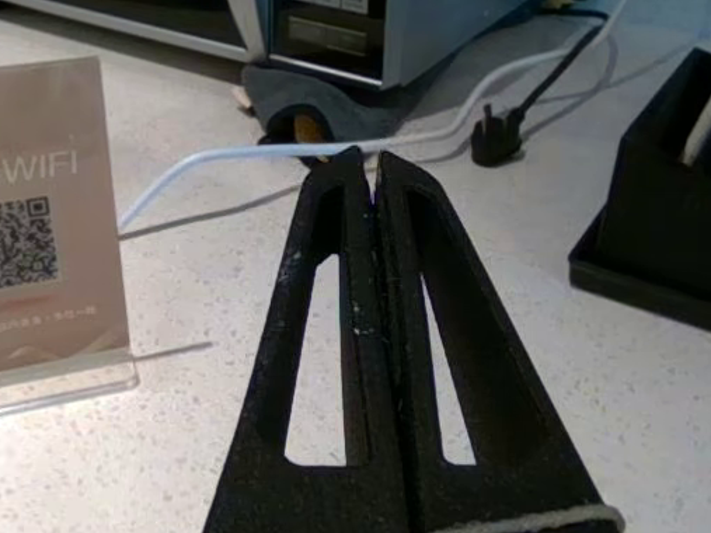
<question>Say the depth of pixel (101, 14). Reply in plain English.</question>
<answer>About 75.3 centimetres.</answer>
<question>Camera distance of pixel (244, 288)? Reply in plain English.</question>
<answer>About 49.4 centimetres.</answer>
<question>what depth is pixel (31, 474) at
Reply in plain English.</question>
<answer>That's 37.4 centimetres.</answer>
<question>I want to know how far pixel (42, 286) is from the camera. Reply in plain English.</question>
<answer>The camera is 40.5 centimetres from pixel (42, 286).</answer>
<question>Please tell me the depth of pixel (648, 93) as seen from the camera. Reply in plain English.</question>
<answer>Roughly 74.1 centimetres from the viewpoint.</answer>
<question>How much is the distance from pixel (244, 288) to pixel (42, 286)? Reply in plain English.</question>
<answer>roughly 12.0 centimetres</answer>
